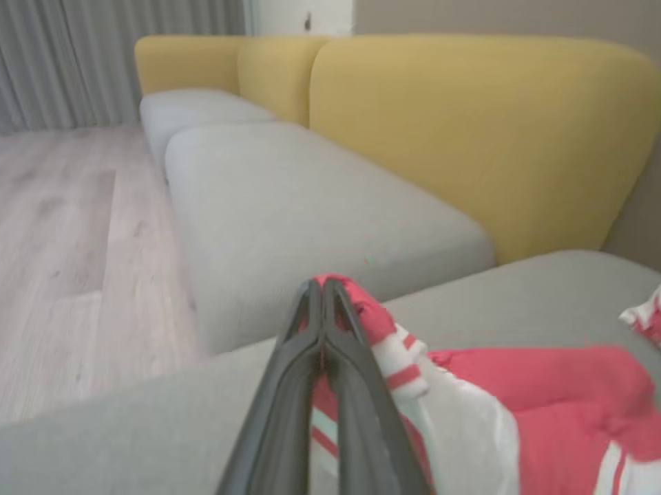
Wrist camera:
<question>I need to know: is the garment seen at (540, 392) nearer the camera than pixel (87, 161) is?</question>
<answer>yes</answer>
<question>Is pixel (213, 200) or pixel (246, 86) the nearer one?</question>
<answer>Pixel (213, 200) is the nearer one.</answer>
<question>quick q: pixel (155, 329) under 100 cm from the cam?</question>
<answer>yes</answer>
<question>How far into the scene is pixel (525, 325), counting from the camera?</question>
<answer>That's 38.4 cm.</answer>
